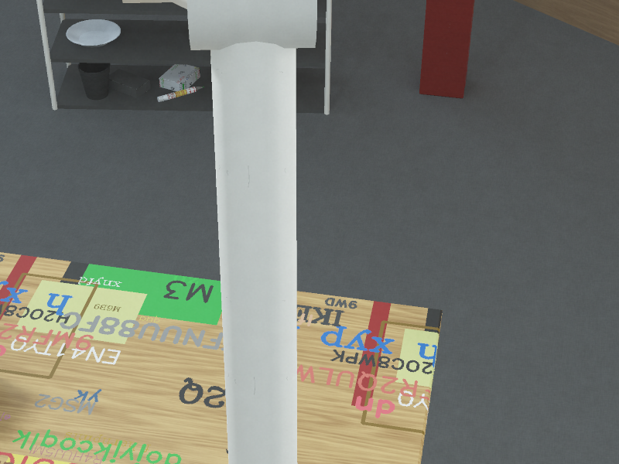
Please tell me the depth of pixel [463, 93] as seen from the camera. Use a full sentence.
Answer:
Pixel [463, 93] appears at a camera distance of 3.16 m.
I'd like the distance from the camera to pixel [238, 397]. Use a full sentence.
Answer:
Relative to the camera, pixel [238, 397] sits at a depth of 0.65 m.
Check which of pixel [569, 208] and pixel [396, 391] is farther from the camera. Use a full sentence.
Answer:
Of pixel [569, 208] and pixel [396, 391], the one farther from the camera is pixel [569, 208].
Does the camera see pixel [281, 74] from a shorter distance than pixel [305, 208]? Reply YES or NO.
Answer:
YES
